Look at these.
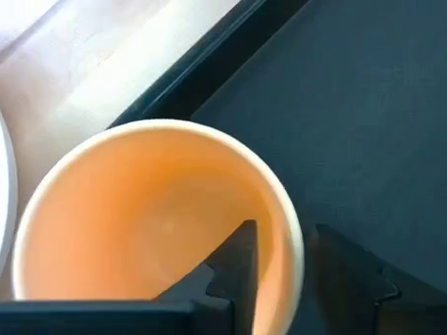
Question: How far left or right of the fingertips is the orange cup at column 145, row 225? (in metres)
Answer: left 0.063

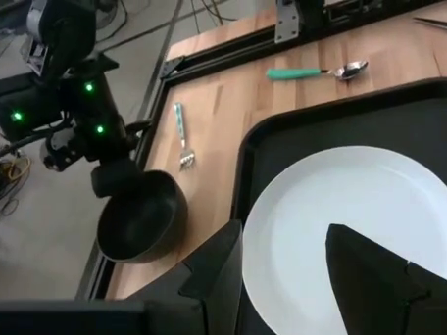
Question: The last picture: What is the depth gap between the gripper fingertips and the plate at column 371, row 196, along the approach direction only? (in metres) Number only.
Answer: 0.285

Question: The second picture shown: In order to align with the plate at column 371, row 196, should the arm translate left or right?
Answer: right

